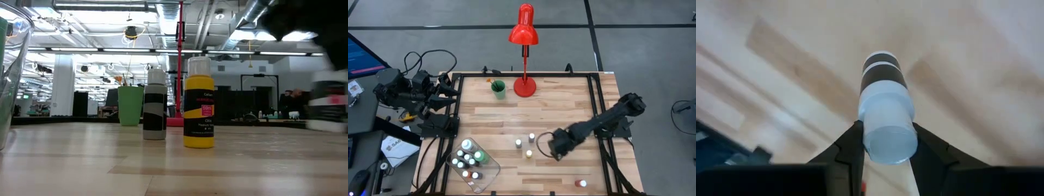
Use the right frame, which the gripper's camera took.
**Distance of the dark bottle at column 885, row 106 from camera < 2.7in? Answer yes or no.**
No.

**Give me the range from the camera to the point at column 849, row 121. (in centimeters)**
Looks like 22.0cm.

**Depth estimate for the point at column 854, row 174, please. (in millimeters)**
Looks like 70mm.

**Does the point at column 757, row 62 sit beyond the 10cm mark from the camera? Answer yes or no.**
Yes.

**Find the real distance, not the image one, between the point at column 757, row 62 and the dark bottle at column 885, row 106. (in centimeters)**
Around 18.1cm, point to point.

